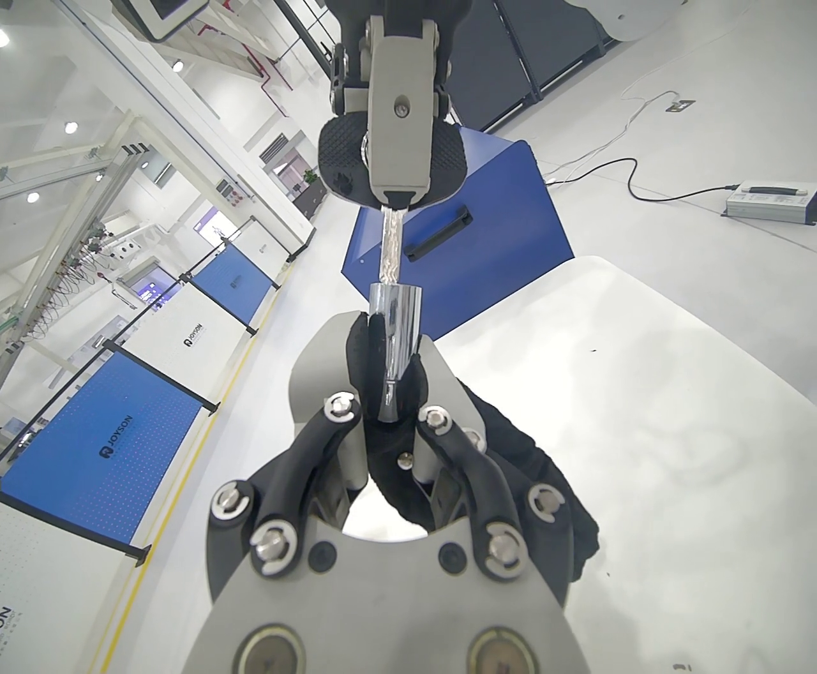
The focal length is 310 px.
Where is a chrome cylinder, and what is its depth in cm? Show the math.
Location: (396, 302)
Endpoints: (395, 284), (395, 420)
Apparent size = 420 − 284 = 136 px
Real size ≈ 4.9 cm
Depth = focal length × real size / apparent size = 310 × 4.9 / 136 = 11.2 cm
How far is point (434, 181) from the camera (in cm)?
11.8
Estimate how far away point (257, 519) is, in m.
0.065
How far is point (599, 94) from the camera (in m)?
2.381
